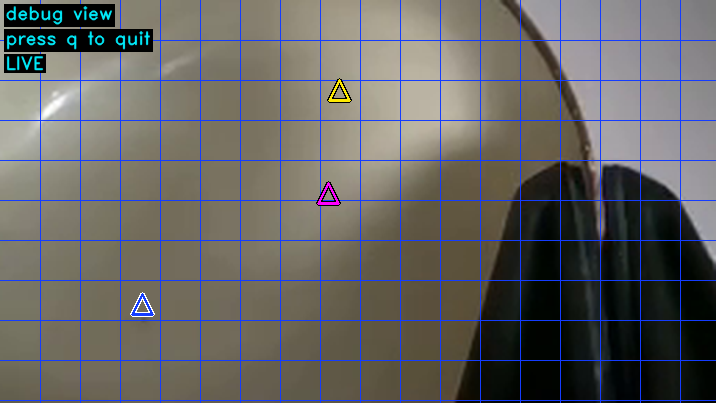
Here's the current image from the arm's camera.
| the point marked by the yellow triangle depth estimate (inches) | 6.2 |
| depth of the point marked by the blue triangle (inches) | 6.4 |
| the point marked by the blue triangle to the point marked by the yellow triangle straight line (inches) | 1.9 |
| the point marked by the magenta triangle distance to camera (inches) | 6.1 |
